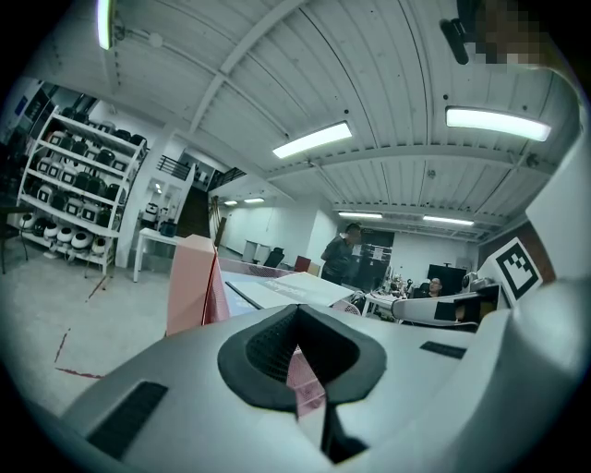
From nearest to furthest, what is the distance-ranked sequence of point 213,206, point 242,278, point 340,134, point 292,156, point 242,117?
point 242,278 < point 340,134 < point 242,117 < point 292,156 < point 213,206

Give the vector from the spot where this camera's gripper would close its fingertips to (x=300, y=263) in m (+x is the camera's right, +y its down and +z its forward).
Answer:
(0.105, 0.666, 3.426)

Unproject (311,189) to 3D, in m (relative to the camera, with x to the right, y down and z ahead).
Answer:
(0.432, -1.286, 3.764)

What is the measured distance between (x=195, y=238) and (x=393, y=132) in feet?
7.584

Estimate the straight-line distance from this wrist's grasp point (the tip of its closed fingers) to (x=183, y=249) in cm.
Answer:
18.5

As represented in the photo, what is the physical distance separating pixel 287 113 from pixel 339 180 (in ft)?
6.007

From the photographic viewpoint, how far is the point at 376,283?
1.993 m

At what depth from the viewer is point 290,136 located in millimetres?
1972

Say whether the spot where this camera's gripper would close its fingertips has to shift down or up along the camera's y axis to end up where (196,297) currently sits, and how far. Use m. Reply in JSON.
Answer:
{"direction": "down", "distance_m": 0.042}

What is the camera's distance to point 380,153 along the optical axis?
168.2 cm

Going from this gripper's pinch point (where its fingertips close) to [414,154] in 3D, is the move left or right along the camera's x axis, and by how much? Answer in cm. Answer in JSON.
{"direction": "right", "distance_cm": 157.0}

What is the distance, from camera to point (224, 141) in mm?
2415

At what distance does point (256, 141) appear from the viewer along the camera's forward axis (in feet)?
7.579

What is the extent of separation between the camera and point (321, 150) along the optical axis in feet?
7.131

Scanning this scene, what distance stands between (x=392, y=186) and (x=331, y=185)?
1396mm

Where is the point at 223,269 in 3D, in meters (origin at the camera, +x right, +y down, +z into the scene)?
(-0.214, 0.099, 0.381)

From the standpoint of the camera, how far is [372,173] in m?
2.339

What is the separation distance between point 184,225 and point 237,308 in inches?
218.81

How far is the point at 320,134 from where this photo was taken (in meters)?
1.400

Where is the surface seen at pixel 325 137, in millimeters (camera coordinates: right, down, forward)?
(345, -1163, 1422)

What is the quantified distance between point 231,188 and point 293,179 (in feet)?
8.562

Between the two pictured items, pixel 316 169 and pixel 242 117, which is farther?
pixel 316 169

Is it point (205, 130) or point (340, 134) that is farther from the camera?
point (205, 130)

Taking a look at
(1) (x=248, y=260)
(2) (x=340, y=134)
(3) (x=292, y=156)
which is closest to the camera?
(2) (x=340, y=134)

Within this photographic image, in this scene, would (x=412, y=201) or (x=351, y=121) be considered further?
(x=412, y=201)

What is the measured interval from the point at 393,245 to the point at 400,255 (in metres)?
0.404

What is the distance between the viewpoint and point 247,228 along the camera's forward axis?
5170mm
